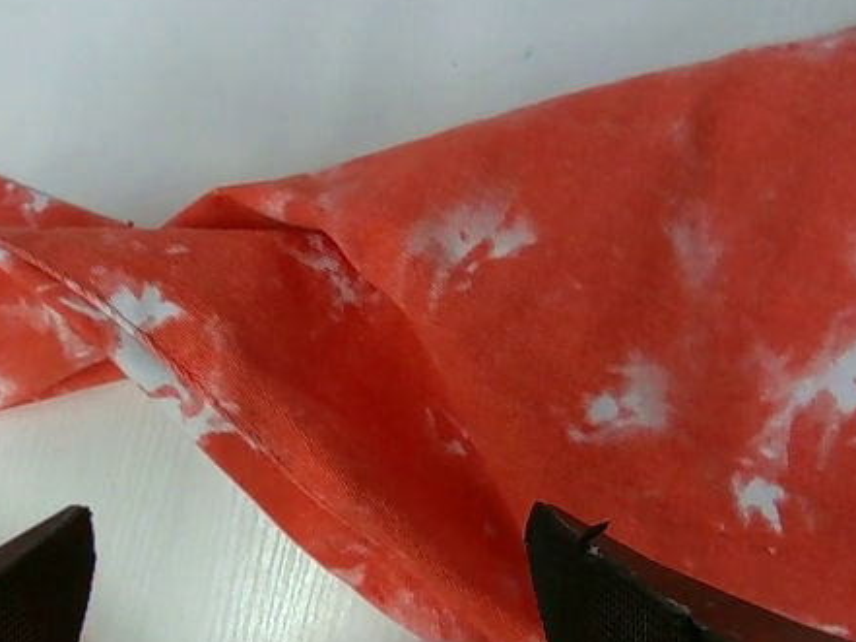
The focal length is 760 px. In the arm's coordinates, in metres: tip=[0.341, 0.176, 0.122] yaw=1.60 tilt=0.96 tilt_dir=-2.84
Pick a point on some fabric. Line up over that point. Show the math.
Fabric: at (641, 303)
Where the gripper would land: (394, 508)
Gap right in the image ≈ 0.065 m
Gap up in the image ≈ 0.056 m
Image right, in the arm's axes = (cos(yaw), sin(yaw)) = (cos(1.60), sin(1.60)) = (-0.029, 1.000)
Image up, in the arm's axes = (-sin(yaw), cos(yaw)) = (-1.000, -0.029)
Move = gap right × image right + gap up × image up = 0.065 × (-0.029, 1.000) + 0.056 × (-1.000, -0.029) = (-0.058, 0.063) m
Target = tip + move = (0.341, 0.176) + (-0.058, 0.063) = (0.283, 0.239) m
Distance to move = √((-0.058)² + 0.063²) = 0.086 m
Lined up before moving (within 0.02 m)? 0.086 ≥ 0.02, so no
